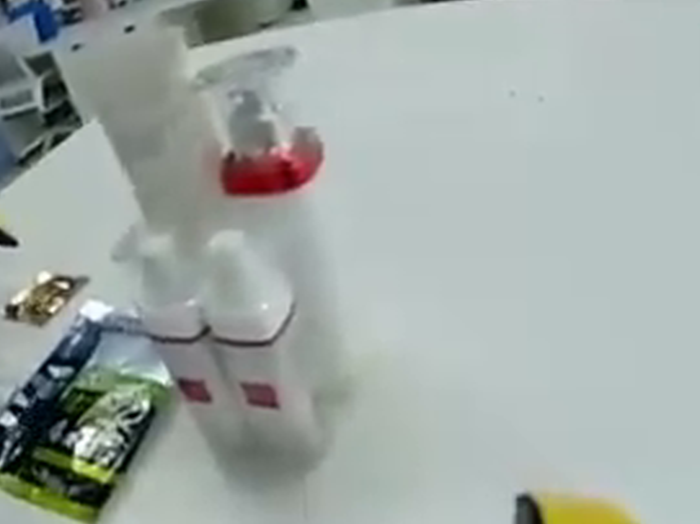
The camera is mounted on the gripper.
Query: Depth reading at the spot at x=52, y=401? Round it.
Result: Along the camera's viewing axis, the spot at x=52, y=401 is 29 cm out.
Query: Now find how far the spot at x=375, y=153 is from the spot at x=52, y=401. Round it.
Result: The spot at x=52, y=401 and the spot at x=375, y=153 sit about 34 cm from each other.
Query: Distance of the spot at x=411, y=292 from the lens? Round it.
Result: The spot at x=411, y=292 appears at a camera distance of 32 cm.
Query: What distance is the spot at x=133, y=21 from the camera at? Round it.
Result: The spot at x=133, y=21 appears at a camera distance of 242 cm.
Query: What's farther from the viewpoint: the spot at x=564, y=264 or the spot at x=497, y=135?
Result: Between the spot at x=564, y=264 and the spot at x=497, y=135, the object deeper in the scene is the spot at x=497, y=135.
